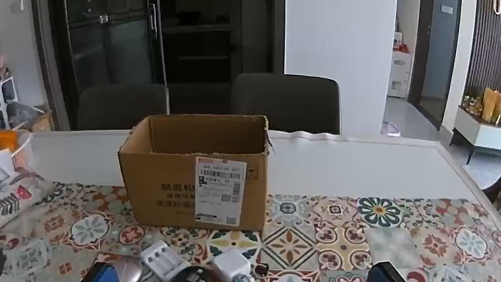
Q1. How wide does the white label near 219,180 measure, in cm?
A1. Around 7.4 cm

Q2. depth check: the brown cardboard box near 208,138 vs the patterned table runner, which is farther
A2. The brown cardboard box

Q3. Distance of the white label near 219,180 from the lens, in cm?
A3. Around 46.0 cm

